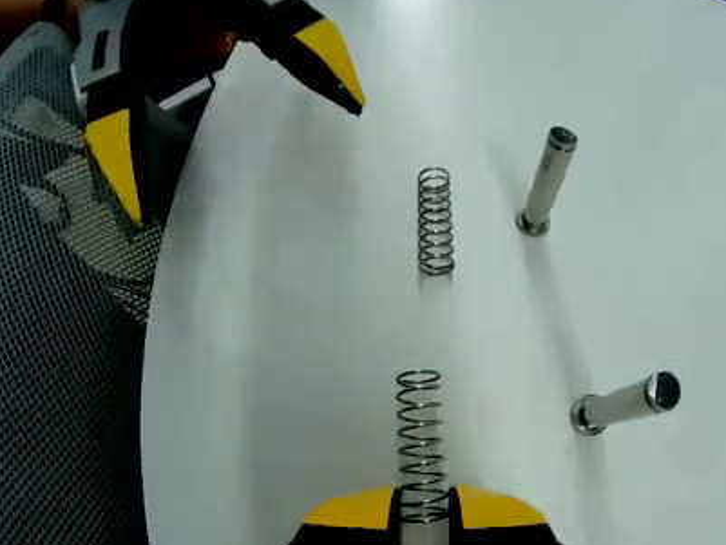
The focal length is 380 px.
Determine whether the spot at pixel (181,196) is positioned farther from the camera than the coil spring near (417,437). yes
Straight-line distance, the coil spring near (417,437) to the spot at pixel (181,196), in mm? 194
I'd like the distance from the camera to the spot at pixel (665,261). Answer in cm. 15.0
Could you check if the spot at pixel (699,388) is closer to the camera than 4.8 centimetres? no
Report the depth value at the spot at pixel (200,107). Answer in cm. 27.0
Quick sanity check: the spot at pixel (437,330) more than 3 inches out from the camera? yes
